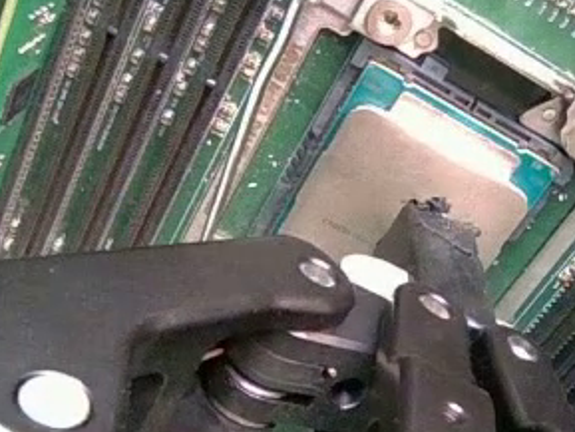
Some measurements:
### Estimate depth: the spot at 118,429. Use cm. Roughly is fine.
7 cm

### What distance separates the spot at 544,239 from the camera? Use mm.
172 mm

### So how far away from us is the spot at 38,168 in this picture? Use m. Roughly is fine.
0.17 m

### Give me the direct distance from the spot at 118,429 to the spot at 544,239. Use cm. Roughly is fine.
13 cm

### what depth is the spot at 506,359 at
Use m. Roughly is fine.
0.12 m

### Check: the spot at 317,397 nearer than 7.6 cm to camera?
no

